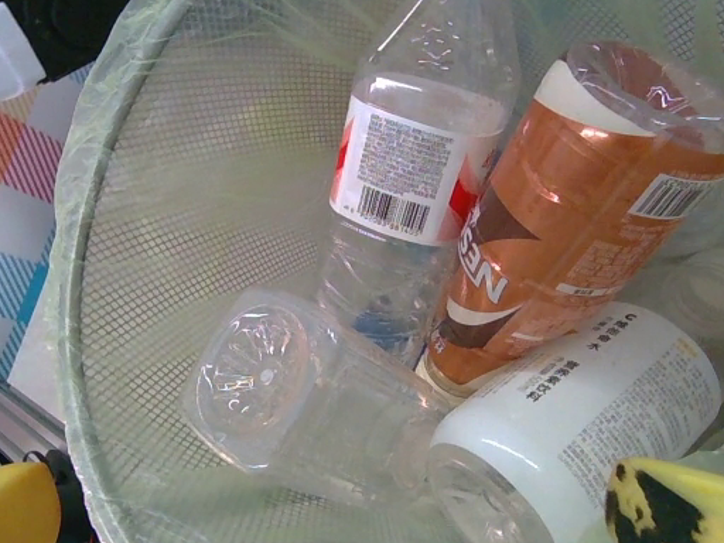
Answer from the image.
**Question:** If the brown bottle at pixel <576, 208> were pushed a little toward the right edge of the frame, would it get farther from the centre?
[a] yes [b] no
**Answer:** a

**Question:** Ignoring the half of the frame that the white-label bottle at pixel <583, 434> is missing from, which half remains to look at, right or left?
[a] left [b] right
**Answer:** b

